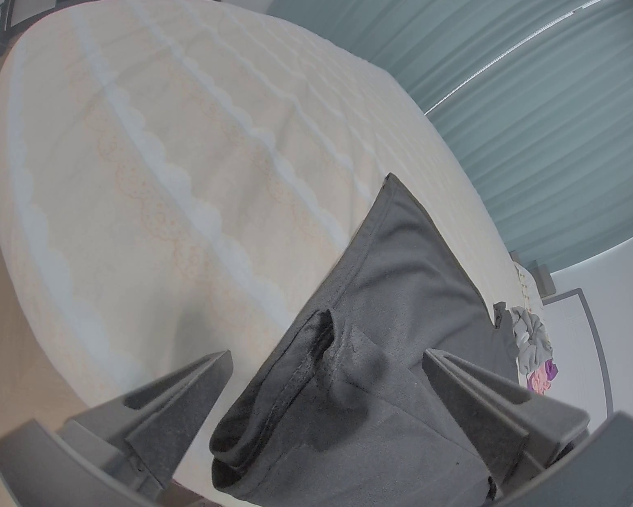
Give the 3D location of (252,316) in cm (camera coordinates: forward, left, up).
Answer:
(10.5, 3.3, -3.3)

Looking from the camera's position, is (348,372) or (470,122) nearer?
(348,372)

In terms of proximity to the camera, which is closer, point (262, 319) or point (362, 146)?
point (262, 319)

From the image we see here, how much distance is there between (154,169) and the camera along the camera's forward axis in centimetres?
9.6

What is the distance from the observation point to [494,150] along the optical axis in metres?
1.070

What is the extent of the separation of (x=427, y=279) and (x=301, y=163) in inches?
6.96

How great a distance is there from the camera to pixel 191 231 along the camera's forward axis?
0.326ft

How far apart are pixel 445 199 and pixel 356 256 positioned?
37.3 cm

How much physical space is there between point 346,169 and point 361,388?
0.191 m

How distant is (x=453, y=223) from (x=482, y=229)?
0.374 m

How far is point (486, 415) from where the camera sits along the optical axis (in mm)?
43

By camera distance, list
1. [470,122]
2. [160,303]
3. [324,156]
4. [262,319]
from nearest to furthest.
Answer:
[160,303] < [262,319] < [324,156] < [470,122]

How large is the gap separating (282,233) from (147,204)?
7.9 cm

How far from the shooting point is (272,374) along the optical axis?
96mm

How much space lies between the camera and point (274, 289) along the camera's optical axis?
4.62 inches

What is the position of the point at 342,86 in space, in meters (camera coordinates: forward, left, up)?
(0.320, -0.043, 0.302)

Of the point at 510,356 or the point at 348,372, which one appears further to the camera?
the point at 510,356

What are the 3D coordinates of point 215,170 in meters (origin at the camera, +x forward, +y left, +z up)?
(0.119, 0.062, 0.051)

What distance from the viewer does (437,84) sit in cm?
102.9

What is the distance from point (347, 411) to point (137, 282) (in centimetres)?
13.0

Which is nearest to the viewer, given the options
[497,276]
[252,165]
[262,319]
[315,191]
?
[262,319]

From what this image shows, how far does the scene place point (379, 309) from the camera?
0.155m

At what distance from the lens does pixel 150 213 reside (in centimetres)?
9.0
